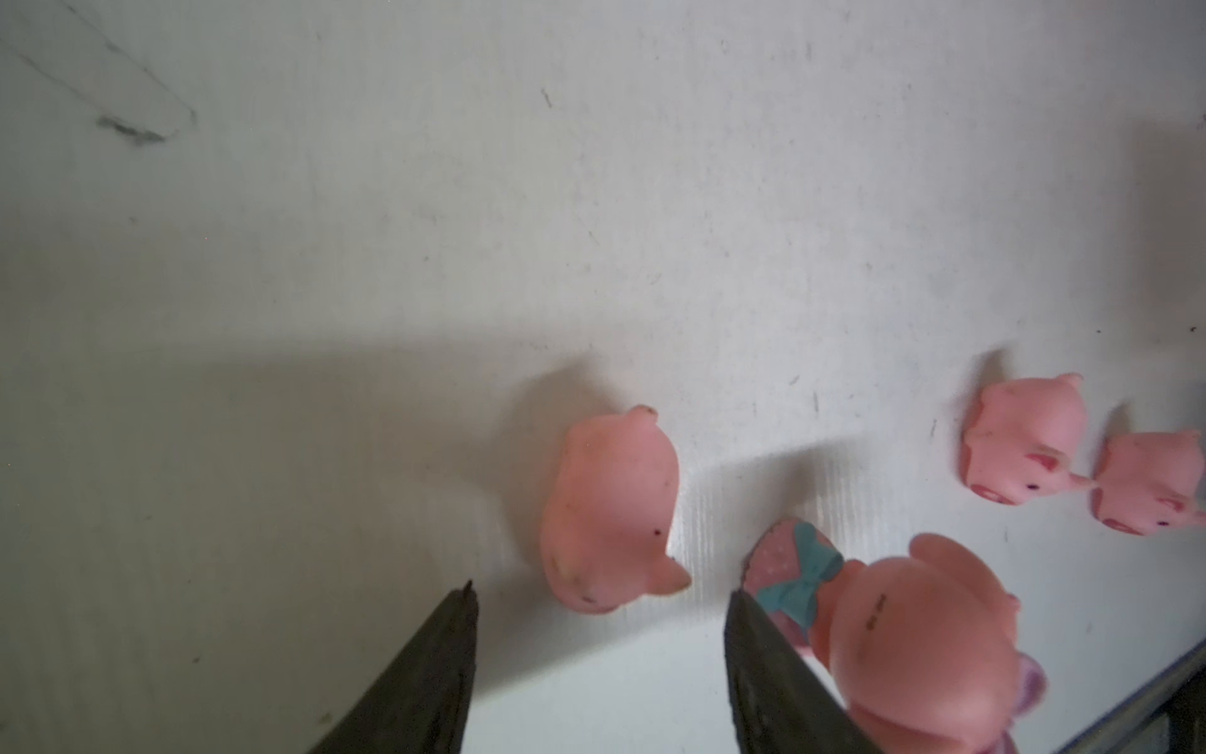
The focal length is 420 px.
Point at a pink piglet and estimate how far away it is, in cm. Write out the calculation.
Location: (609, 509)
Opposite edges: (541, 518), (675, 504)
Apparent span = √((675 - 541)² + (518 - 504)²) = 135 px
Actual span ≈ 3.1 cm
Distance = focal length × actual span / apparent span = 420 × 3.1 / 135 = 9.6 cm
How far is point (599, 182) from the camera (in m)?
0.110
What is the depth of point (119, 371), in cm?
8.0
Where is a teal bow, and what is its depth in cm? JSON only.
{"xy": [799, 584], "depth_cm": 12.2}
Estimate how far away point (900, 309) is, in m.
0.150
